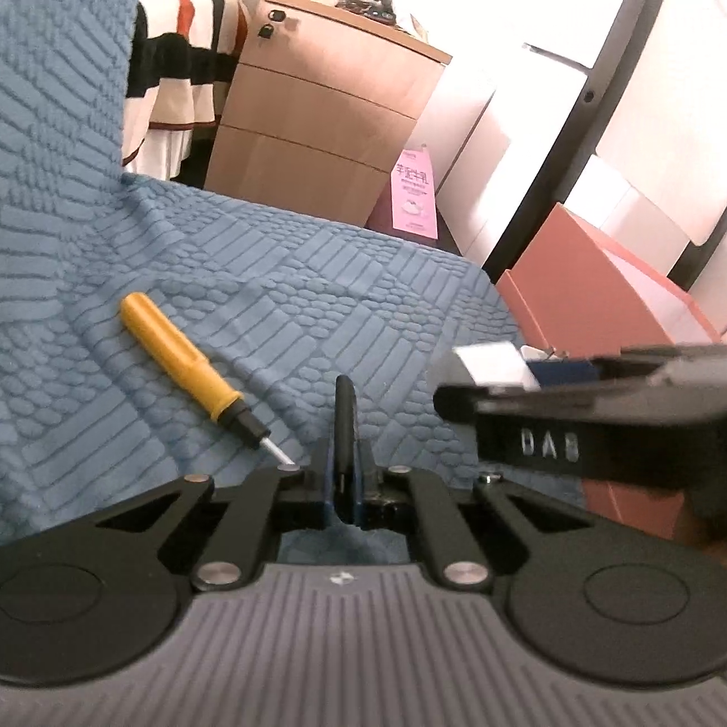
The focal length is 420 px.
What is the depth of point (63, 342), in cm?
21.3
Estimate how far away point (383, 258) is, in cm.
39.1
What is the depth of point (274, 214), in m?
0.381
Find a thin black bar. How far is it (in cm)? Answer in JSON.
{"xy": [610, 74], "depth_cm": 30.3}
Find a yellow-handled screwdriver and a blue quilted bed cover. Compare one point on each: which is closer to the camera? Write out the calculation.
Yellow-handled screwdriver: at (144, 319), depth ≈ 22.9 cm
Blue quilted bed cover: at (35, 415), depth ≈ 17.5 cm
Comparison: 17.5 < 22.9
Closer to the camera: blue quilted bed cover
